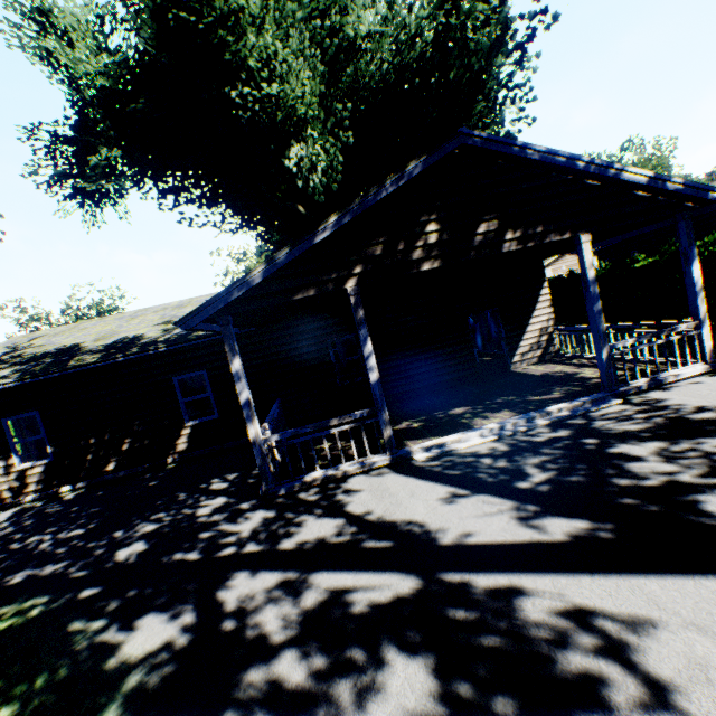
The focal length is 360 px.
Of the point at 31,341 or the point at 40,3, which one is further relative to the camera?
the point at 40,3

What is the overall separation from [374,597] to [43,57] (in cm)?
2464

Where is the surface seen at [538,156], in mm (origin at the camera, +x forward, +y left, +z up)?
(6727, -3395, 3794)

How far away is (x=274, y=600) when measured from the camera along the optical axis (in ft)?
13.5

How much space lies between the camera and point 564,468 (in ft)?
18.0

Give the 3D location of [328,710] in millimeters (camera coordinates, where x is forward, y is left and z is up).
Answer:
(2766, 229, -2727)

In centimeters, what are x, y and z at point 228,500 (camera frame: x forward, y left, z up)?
(736, 266, -293)

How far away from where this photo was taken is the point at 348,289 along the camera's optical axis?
6.88 m

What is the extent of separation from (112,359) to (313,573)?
8.67 metres

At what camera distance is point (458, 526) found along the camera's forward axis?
4.67 meters

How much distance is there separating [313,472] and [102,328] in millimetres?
11480

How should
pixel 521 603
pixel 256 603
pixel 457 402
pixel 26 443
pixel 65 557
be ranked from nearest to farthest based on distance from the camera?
1. pixel 521 603
2. pixel 256 603
3. pixel 65 557
4. pixel 457 402
5. pixel 26 443

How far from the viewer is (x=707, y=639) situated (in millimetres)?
2625

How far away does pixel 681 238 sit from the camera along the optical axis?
26.0 feet

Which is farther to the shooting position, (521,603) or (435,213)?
(435,213)

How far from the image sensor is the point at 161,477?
33.6 ft

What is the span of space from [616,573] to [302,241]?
235 inches

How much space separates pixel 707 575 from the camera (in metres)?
3.13

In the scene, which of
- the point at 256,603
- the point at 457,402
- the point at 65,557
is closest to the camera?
the point at 256,603

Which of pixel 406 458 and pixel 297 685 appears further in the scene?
pixel 406 458

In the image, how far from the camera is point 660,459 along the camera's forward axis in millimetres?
5090

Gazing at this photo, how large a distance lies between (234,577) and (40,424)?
1011 cm

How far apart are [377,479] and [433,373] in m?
6.42
